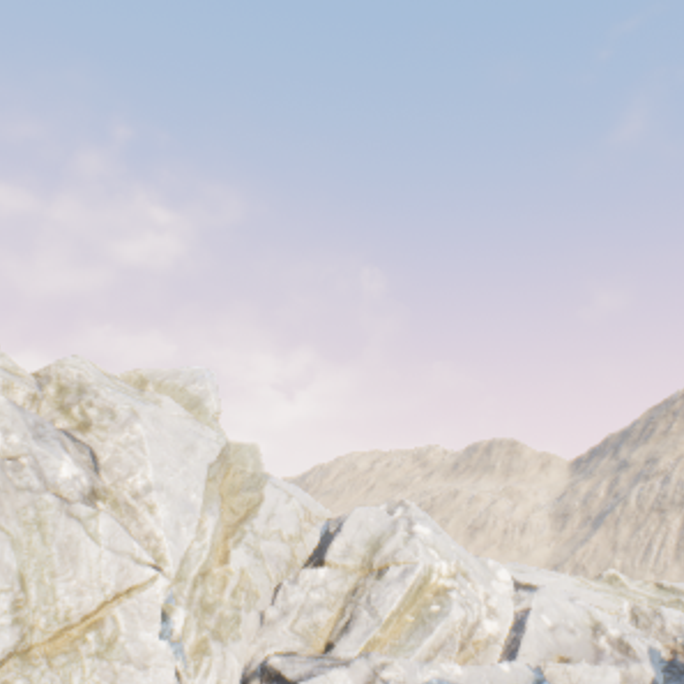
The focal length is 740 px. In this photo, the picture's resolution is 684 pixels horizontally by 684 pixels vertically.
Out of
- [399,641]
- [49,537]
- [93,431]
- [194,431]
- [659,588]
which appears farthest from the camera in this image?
[659,588]

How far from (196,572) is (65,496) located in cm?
474

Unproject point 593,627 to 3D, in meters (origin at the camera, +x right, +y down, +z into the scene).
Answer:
(9.23, 9.97, 28.15)

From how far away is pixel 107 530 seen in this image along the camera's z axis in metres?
23.4

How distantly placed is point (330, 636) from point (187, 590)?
4562 mm

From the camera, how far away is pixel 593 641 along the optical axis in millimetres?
27614

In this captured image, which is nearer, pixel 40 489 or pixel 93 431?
pixel 40 489

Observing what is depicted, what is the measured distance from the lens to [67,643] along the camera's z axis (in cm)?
2129

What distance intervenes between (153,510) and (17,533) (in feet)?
13.5

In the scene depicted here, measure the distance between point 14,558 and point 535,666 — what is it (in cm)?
1594

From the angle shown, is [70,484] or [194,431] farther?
[194,431]

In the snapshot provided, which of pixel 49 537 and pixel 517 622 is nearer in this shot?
pixel 49 537

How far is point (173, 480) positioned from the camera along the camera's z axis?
26.5 meters

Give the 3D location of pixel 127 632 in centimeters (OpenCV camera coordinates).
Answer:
(-557, 746, 2217)

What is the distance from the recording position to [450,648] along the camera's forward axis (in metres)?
24.5

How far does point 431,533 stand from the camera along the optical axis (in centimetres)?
2887

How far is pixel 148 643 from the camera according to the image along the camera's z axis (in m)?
22.3

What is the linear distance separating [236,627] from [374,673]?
4595 mm

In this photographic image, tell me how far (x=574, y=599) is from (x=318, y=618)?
1026cm

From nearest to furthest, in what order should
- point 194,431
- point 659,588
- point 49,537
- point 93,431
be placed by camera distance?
point 49,537
point 93,431
point 194,431
point 659,588

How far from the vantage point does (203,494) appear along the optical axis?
27.5 metres

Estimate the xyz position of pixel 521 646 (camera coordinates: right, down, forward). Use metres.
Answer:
(6.02, 9.56, 25.72)

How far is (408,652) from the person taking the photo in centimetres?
2342
